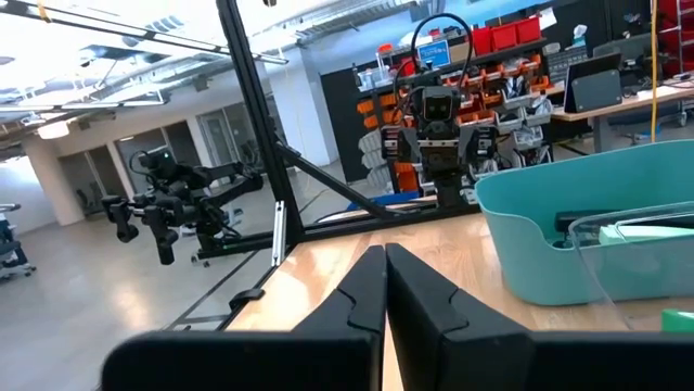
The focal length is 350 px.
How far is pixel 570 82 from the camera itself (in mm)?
2028

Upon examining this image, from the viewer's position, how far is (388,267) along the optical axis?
87mm

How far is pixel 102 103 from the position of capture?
15.151 feet

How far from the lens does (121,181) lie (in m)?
4.94

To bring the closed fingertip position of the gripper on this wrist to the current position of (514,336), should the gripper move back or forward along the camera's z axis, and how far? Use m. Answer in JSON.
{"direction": "back", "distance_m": 0.071}

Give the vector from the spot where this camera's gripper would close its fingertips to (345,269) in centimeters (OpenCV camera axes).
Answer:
(-1.6, 11.0, 51.2)

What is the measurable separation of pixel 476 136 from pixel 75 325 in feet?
11.39

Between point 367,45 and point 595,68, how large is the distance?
3.15 metres

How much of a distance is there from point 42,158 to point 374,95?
15.667ft

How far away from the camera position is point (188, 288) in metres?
2.97

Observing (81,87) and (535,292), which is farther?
(81,87)

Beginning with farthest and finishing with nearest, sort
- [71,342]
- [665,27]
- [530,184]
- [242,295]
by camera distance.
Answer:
[665,27], [71,342], [242,295], [530,184]

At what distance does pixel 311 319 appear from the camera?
0.06 meters

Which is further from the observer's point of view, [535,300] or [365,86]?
[365,86]

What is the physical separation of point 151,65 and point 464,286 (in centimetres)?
528.5

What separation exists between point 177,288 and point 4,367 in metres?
1.14

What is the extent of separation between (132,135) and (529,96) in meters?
4.97

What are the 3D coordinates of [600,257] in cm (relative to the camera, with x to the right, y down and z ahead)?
(24.9, 6.0, 34.2)

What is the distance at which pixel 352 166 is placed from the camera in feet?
13.51

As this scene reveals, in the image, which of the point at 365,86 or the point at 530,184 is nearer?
the point at 530,184

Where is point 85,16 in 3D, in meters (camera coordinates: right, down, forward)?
(-2.426, -1.661, 3.189)

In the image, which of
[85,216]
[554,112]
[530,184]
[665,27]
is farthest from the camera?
[85,216]

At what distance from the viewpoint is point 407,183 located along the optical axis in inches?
107.61

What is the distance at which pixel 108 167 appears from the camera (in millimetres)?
4913

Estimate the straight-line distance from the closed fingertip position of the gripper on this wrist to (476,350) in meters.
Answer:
0.06

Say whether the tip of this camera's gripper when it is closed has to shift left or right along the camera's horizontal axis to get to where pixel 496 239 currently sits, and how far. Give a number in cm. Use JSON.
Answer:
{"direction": "right", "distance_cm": 15.6}

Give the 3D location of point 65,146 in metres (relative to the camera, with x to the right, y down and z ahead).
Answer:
(-3.931, -0.712, 4.811)
